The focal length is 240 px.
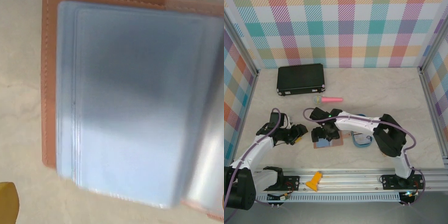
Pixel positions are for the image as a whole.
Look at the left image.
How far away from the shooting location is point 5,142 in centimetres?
16.2

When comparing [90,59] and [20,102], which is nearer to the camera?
[90,59]

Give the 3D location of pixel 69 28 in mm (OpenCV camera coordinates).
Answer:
(-19, -38, 107)

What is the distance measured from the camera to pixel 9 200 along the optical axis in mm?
90

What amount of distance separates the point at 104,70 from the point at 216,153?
7.1 cm

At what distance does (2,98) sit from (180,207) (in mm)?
126

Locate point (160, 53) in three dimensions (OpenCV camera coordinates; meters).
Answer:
(0.021, -0.025, 0.100)

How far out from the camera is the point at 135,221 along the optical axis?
0.509 feet

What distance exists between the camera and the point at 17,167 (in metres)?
0.17

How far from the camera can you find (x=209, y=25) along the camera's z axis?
0.302ft

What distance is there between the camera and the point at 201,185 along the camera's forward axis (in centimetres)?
13.2

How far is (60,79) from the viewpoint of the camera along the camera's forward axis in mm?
119

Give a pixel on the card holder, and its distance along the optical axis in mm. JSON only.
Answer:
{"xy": [124, 97], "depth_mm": 111}

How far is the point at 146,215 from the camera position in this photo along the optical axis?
0.15 meters

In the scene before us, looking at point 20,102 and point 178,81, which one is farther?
point 20,102

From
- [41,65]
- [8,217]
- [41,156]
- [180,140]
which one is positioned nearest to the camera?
[8,217]

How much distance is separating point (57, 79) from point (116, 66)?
0.108 feet

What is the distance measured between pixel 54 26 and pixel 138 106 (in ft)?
0.19
